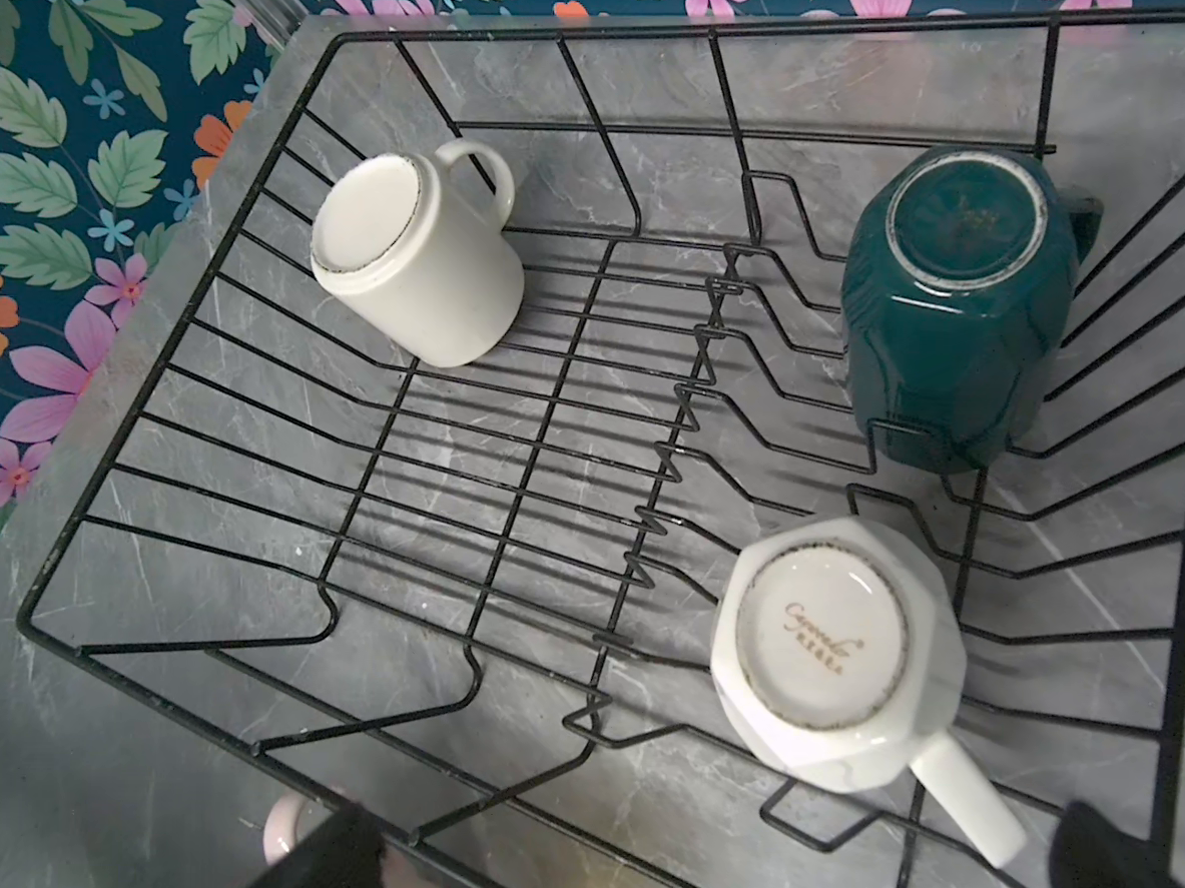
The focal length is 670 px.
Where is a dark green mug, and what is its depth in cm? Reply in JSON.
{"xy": [974, 237], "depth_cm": 20.3}
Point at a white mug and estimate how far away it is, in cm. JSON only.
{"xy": [413, 254], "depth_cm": 33.2}
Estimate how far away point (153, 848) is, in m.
0.392
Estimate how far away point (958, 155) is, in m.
0.212
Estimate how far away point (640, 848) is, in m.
0.307
